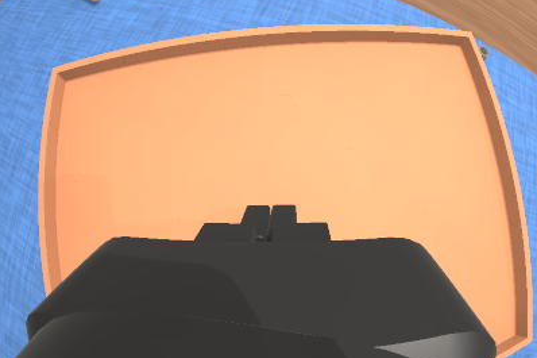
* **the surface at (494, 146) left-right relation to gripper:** right
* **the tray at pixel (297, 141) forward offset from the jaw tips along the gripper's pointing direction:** 3.6 cm
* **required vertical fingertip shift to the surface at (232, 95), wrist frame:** up 5.1 cm
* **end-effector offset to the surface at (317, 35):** right 2.2 cm / up 8.3 cm / forward 5.8 cm
